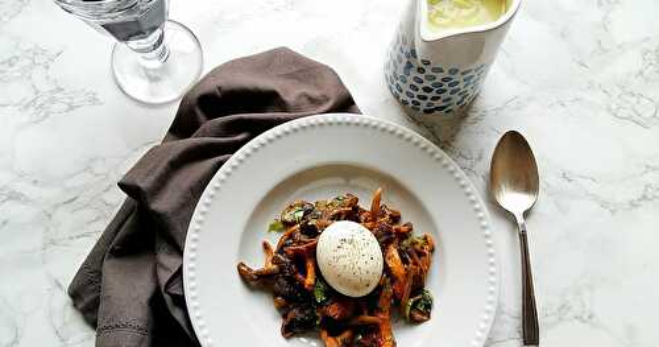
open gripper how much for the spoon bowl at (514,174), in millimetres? approx. 35 millimetres
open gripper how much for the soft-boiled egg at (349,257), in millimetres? approx. 45 millimetres
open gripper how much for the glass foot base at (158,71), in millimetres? approx. 70 millimetres
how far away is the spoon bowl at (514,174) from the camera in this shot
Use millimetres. approx. 906 millimetres
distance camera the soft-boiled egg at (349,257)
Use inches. approx. 33.3 inches
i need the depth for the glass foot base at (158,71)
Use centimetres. approx. 94.5 centimetres
